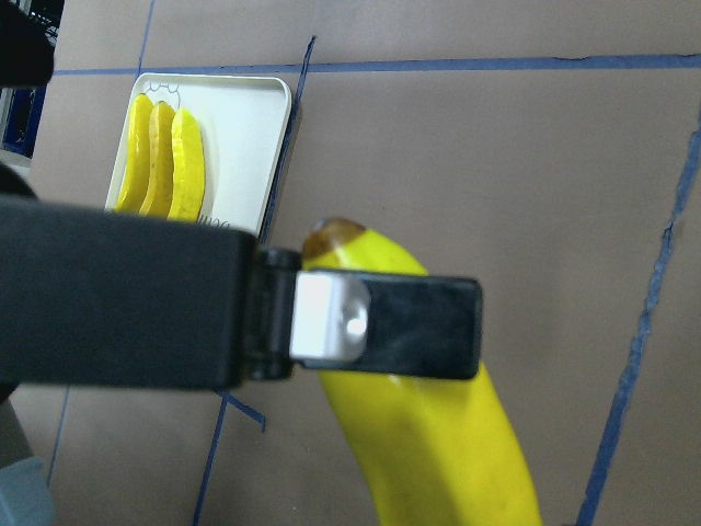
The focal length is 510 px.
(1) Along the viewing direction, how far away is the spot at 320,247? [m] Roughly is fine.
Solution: 0.11 meters
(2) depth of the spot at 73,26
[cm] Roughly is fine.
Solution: 103 centimeters
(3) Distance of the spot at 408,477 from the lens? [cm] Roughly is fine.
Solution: 11 centimeters
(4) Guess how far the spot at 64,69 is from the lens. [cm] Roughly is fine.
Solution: 104 centimeters
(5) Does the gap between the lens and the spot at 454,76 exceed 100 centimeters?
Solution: no
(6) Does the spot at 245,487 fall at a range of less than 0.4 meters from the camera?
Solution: no
